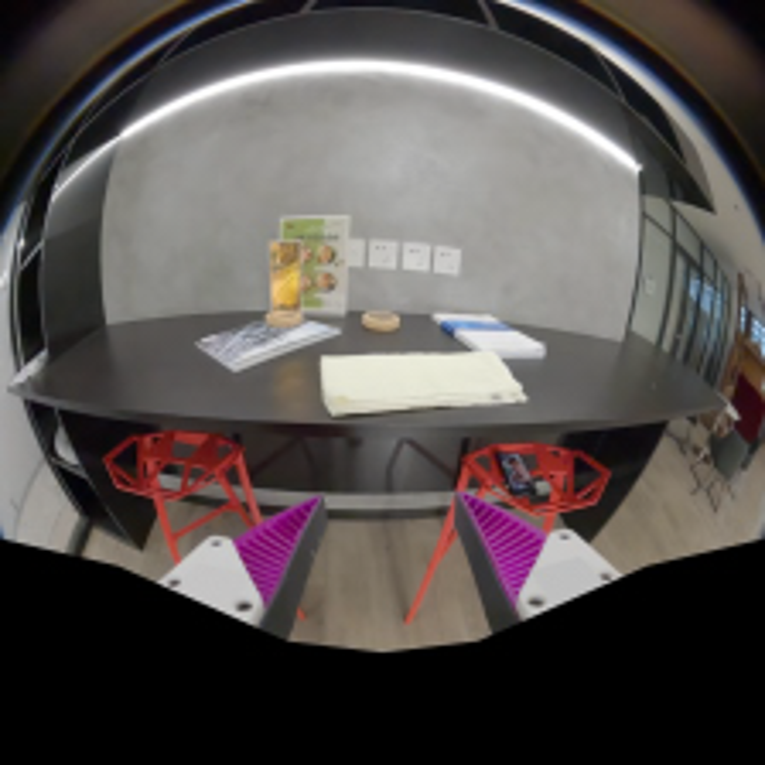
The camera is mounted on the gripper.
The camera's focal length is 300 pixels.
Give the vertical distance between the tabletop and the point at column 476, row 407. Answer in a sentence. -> It's 0.0 inches up.
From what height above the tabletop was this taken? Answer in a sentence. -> The camera is at 9.8 inches.
